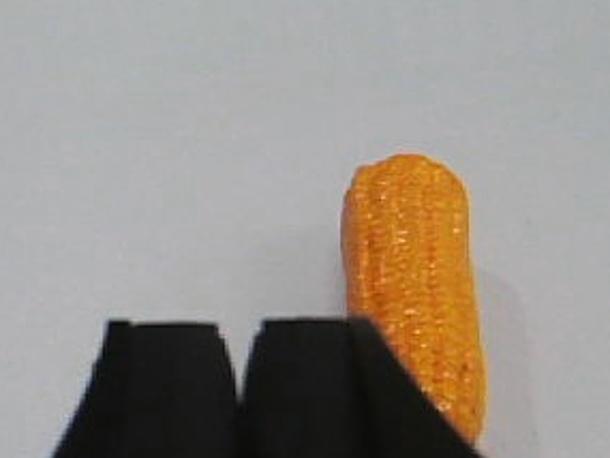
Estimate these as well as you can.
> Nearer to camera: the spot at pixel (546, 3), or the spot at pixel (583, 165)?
It's the spot at pixel (583, 165).
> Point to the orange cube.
I don't see an orange cube.
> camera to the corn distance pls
Around 34.4 cm.
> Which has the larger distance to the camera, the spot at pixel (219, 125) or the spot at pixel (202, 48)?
the spot at pixel (202, 48)
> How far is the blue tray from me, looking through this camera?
I don't see a blue tray.
